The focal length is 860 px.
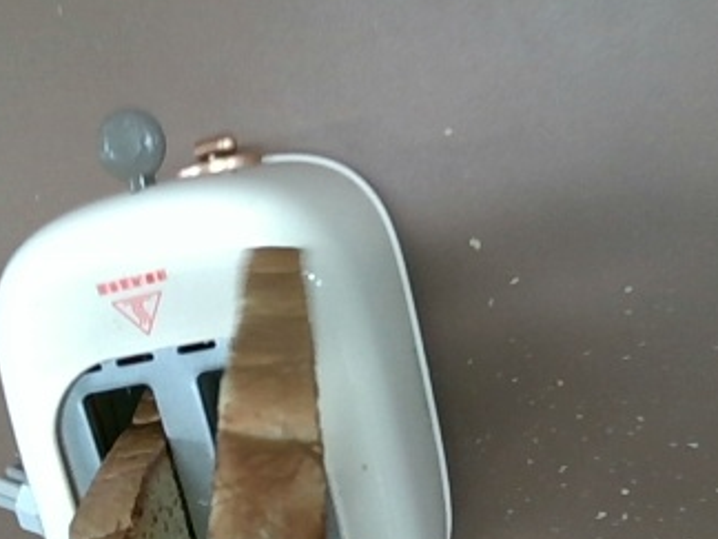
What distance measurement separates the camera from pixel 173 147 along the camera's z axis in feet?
1.413

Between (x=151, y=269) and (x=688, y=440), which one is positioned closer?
(x=151, y=269)

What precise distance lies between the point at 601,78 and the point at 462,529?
0.770 ft

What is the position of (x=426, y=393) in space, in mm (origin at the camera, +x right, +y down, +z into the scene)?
(32, 60, 414)

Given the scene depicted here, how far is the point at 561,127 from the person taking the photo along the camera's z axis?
16.11 inches

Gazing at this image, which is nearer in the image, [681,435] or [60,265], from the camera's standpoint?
[60,265]

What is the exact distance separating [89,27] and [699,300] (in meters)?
0.324

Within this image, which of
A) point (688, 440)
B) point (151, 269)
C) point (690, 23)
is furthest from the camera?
point (688, 440)

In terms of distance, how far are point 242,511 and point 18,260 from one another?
18.8 cm

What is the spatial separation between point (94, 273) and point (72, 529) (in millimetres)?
80

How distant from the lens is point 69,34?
0.428m

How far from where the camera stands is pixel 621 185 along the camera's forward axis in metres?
0.410

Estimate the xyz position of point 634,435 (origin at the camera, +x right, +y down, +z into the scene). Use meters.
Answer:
(0.138, 0.083, 0.427)

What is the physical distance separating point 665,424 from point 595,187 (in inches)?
4.85

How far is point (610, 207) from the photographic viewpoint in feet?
1.352

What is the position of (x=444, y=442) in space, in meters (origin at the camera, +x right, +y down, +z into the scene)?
(0.044, 0.089, 0.440)

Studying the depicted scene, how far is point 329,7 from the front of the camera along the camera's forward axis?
0.413 m

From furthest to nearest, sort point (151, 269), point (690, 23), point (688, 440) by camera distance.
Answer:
1. point (688, 440)
2. point (690, 23)
3. point (151, 269)

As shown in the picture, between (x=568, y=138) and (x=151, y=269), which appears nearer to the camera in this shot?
(x=151, y=269)

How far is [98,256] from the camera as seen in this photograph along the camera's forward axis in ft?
0.896

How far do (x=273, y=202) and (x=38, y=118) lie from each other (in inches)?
8.52

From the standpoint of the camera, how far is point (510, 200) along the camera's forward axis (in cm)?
41.7

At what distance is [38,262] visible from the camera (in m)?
0.278
